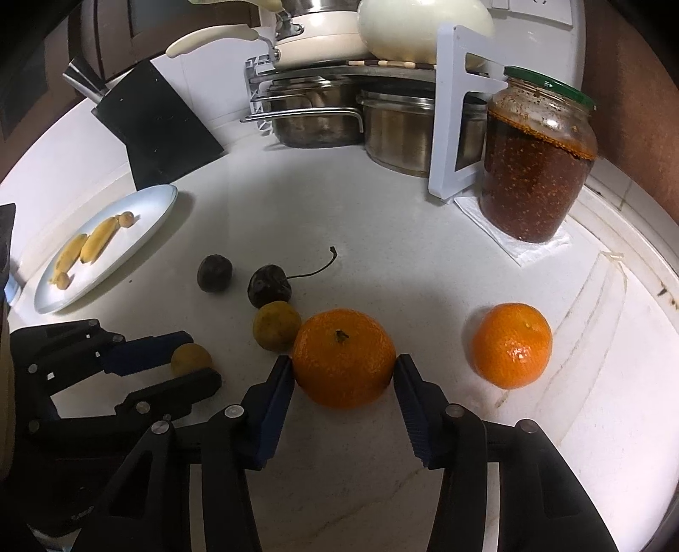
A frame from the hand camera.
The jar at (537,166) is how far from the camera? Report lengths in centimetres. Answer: About 13.6 centimetres.
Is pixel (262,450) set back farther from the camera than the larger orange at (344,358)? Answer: No
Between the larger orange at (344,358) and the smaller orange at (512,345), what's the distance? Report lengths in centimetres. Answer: It comes to 7.9 centimetres.
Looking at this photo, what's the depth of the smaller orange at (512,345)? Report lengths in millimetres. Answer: The depth is 102 millimetres.
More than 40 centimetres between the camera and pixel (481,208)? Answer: No
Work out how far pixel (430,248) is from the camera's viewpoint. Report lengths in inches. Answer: Looks like 7.6 inches.
